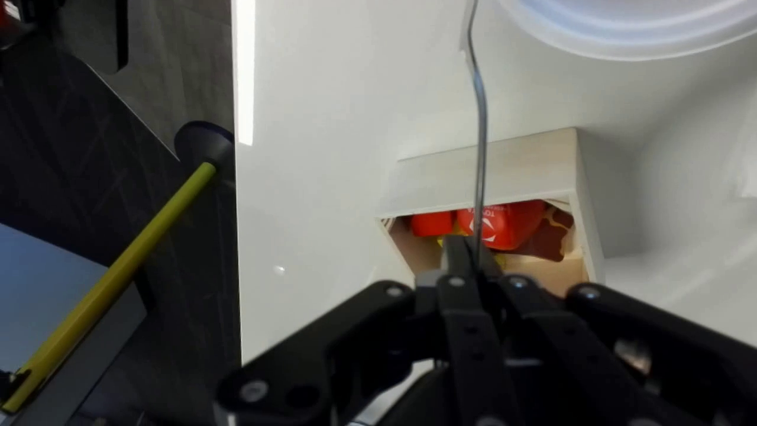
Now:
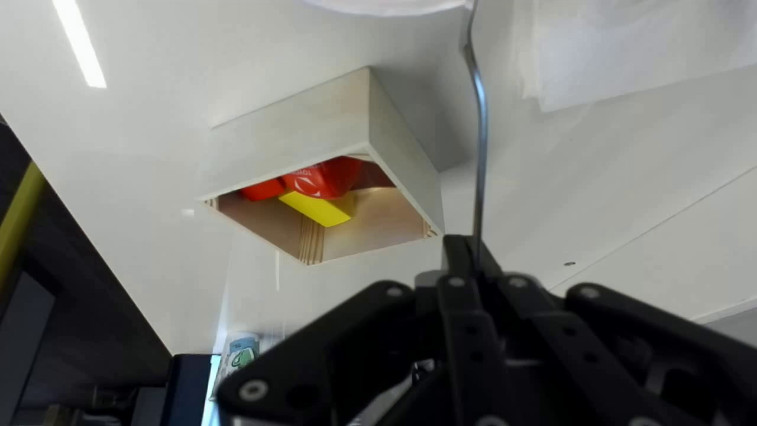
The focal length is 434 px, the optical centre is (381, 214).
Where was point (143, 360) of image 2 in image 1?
[192, 401]
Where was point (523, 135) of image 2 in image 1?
[720, 239]
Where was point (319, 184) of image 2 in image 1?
[499, 228]
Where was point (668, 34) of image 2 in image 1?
out of view
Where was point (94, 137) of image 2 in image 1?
[292, 148]
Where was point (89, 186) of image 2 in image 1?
[263, 193]
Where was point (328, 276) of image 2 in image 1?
hidden
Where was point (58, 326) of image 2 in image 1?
[137, 342]
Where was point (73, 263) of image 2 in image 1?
[173, 287]
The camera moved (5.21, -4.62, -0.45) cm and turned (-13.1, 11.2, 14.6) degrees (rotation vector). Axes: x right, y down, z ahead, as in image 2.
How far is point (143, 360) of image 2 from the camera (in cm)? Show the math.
Match in image 1: (192, 401)
Lens distortion: small
With the camera's turn undone = (192, 401) rotated by (13.1, -11.2, -14.6) degrees = (147, 356)
Disparity in x = 147 - 143 = 4 px, too small to triangulate
Depth: about 474.3 cm
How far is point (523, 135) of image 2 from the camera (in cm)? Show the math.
Match in image 1: (720, 239)
Lens distortion: small
With the camera's turn undone = (720, 239) rotated by (13.1, -11.2, -14.6) degrees = (593, 73)
Disparity in x = 593 - 523 = 70 px
Pixels from centre = 593 - 381 = 212 px
Depth = (focal length * move right - pixels from centre * move ahead) / disparity = (434 * 5.21 - 212 * (-0.45)) / 70 = (2261.14 - (-95.4)) / 70 = 2356.54 / 70 = 33.7 cm
